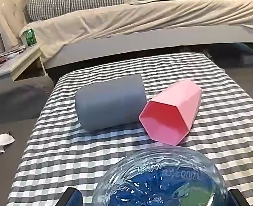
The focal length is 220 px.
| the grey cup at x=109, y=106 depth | 31 cm |
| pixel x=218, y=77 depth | 43 cm |
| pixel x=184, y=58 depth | 55 cm |
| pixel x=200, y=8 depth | 138 cm |
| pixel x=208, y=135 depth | 29 cm |
